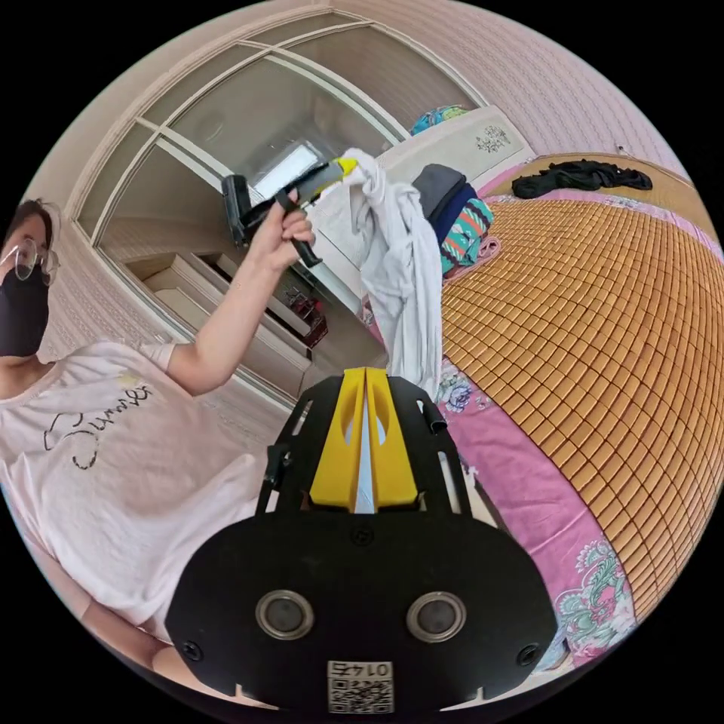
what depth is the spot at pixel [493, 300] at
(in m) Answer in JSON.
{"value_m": 0.499}

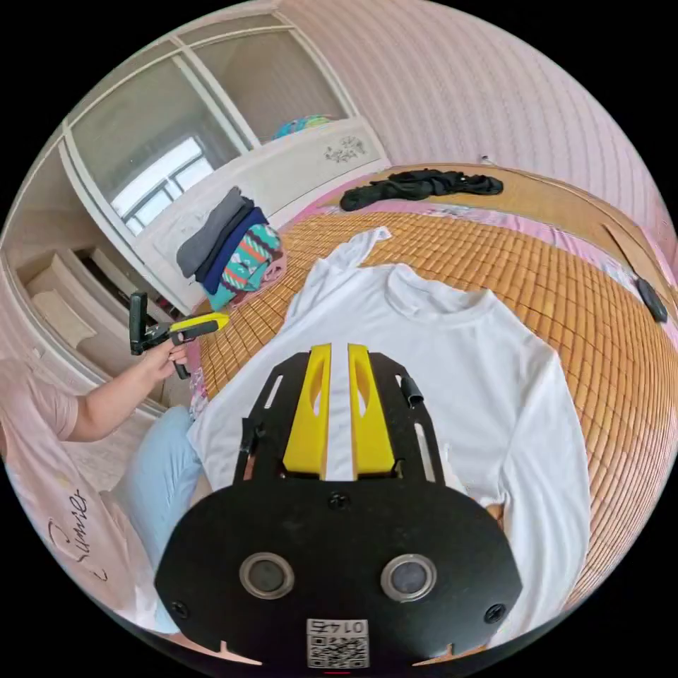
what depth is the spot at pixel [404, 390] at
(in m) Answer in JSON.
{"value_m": 0.084}

